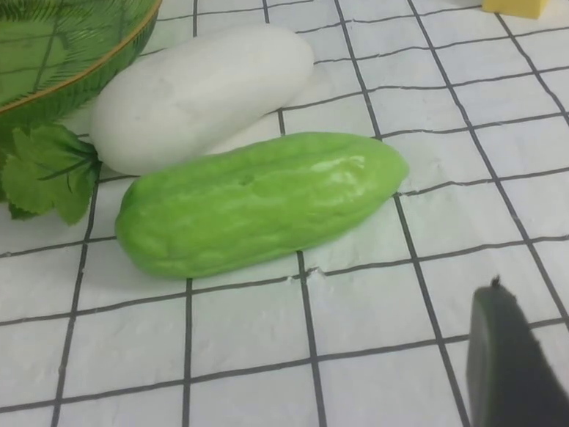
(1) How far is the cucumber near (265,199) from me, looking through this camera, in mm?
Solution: 261 mm
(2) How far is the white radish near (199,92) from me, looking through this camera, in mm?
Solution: 317 mm
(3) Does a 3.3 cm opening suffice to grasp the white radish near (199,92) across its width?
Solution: no
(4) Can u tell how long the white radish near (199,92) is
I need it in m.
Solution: 0.126 m
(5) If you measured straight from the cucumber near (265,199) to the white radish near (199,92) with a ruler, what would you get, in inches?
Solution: 3.2 in
